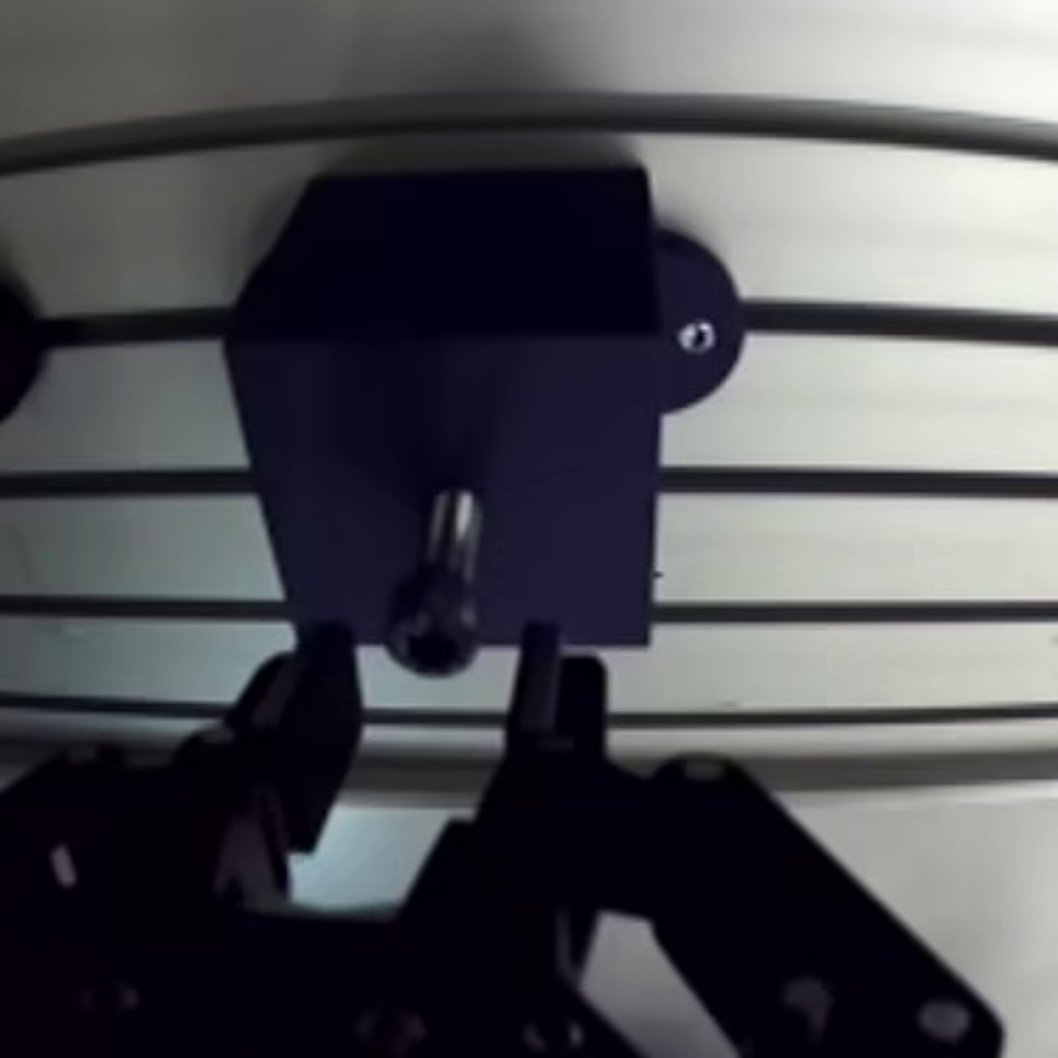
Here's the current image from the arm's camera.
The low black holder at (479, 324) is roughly 2.9 in across.
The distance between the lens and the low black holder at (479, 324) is 6.8 in.
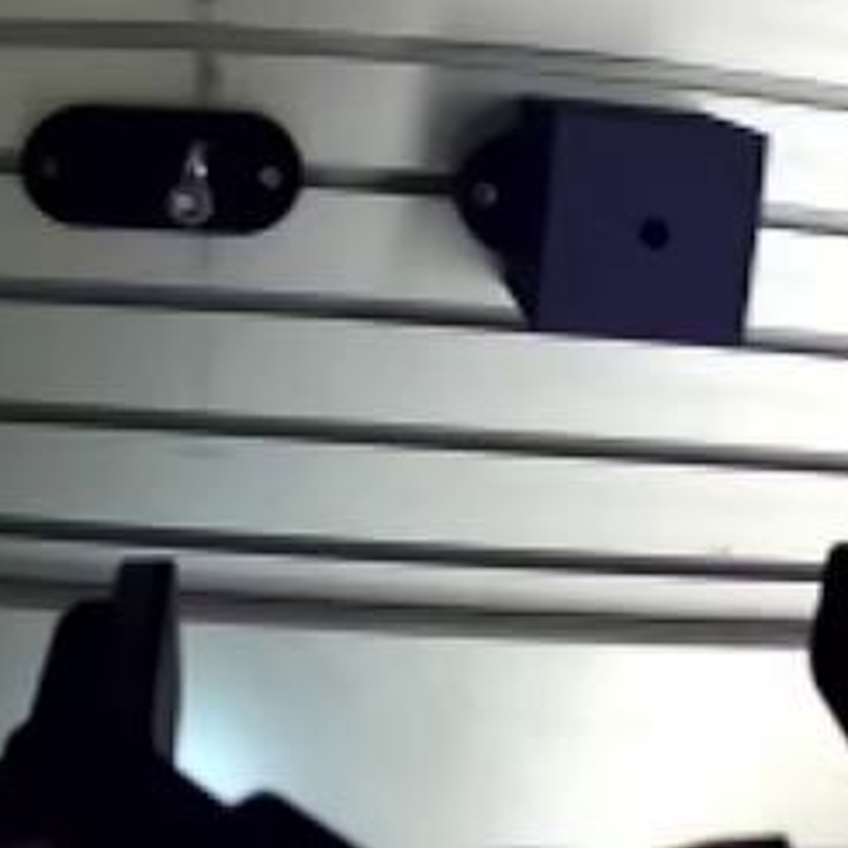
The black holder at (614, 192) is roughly 3.0 in across.
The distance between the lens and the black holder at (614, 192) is 16.6 in.
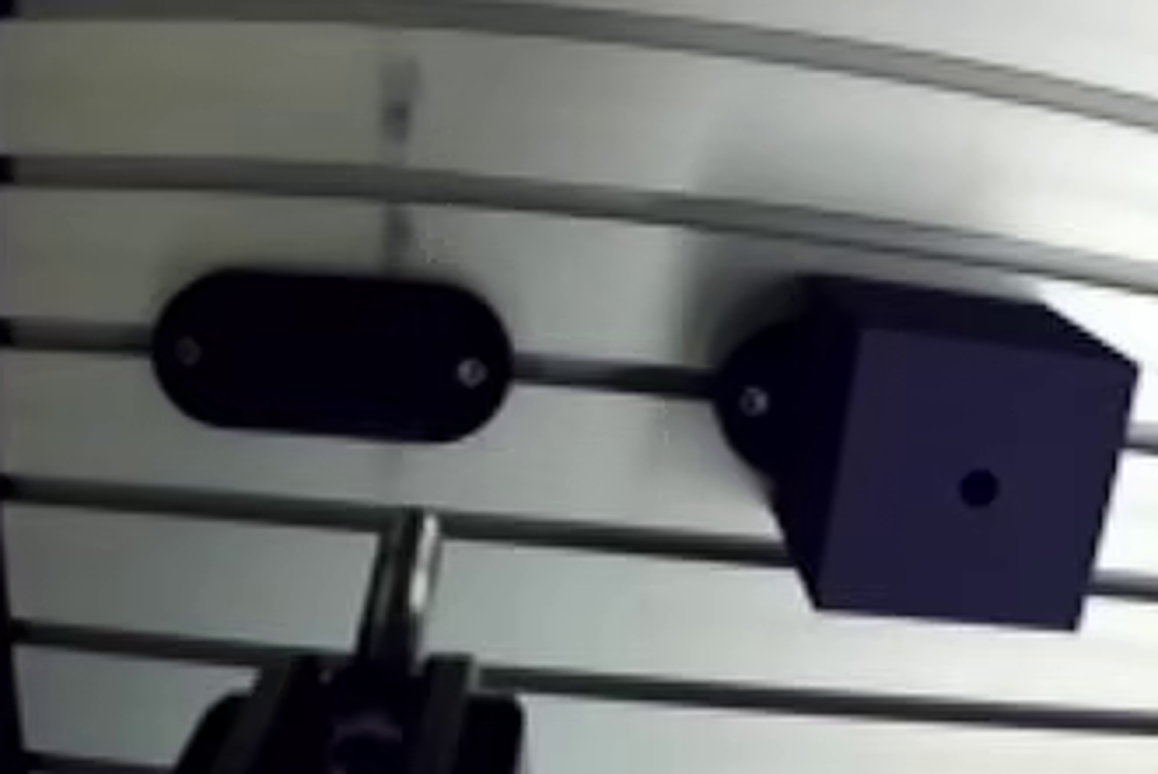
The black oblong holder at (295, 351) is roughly 1.7 in across.
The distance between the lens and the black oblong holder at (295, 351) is 14.2 in.
